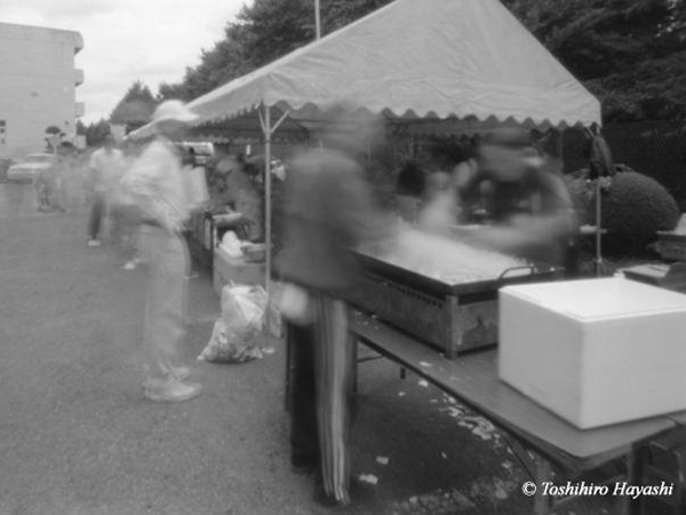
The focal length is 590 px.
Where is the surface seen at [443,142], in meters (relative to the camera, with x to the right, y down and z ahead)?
(2.43, -2.79, 14.30)

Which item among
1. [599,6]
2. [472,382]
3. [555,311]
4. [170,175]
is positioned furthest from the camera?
[599,6]

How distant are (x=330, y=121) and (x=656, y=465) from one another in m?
2.16

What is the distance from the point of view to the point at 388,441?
12.2ft

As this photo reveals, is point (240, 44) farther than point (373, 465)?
Yes

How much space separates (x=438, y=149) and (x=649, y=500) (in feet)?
41.6

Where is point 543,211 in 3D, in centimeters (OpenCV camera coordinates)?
(126, -29, 370)

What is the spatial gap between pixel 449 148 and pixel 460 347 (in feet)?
40.7

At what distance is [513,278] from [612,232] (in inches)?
313

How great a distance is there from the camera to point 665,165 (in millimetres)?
11548

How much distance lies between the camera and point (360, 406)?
4251mm

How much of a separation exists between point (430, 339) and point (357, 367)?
5.85 feet

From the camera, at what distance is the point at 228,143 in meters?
13.3

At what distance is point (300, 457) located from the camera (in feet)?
10.9

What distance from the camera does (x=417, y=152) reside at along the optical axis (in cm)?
1318

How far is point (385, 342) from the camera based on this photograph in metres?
3.16

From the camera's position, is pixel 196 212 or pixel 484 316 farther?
pixel 196 212

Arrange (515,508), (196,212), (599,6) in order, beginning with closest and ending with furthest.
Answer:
(515,508) → (196,212) → (599,6)

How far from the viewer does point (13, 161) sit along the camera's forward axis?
3533 centimetres

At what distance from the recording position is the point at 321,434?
2937 millimetres

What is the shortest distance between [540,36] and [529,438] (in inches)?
518

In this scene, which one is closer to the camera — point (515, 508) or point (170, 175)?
point (515, 508)

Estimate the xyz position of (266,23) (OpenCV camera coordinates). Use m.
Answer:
(-2.94, -9.05, 22.74)
